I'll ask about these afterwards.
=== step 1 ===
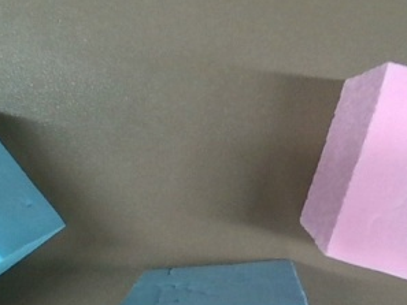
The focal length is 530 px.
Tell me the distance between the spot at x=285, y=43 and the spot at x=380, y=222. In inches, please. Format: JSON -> {"result_in": 3.5}
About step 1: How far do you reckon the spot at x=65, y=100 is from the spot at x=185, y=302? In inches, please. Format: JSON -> {"result_in": 3.8}
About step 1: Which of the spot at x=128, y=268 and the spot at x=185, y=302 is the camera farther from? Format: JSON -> {"result": "spot at x=128, y=268"}
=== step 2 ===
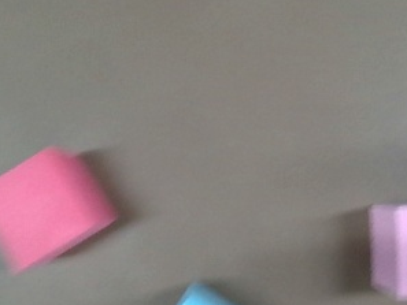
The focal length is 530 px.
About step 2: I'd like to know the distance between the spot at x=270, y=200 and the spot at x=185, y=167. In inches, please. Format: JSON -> {"result_in": 2.7}
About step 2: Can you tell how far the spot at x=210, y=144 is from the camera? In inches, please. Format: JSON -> {"result_in": 16.0}
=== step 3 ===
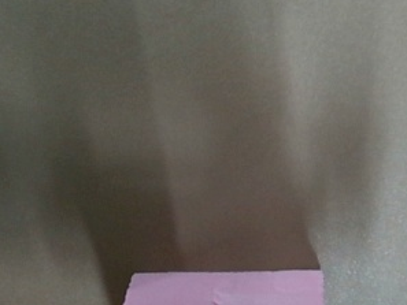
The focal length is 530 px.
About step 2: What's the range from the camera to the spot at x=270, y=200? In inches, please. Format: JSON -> {"result_in": 15.8}
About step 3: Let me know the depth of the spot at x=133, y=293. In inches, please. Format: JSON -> {"result_in": 6.4}
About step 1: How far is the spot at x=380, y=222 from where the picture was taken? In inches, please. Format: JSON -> {"result_in": 6.0}
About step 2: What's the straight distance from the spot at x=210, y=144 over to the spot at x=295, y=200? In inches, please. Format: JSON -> {"result_in": 3.1}
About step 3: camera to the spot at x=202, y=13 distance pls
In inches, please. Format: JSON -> {"result_in": 6.1}
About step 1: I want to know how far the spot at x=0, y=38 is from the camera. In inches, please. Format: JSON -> {"result_in": 8.7}
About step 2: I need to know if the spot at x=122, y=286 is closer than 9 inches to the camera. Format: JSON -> {"result": false}
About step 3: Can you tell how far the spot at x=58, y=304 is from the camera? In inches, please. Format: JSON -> {"result_in": 7.3}
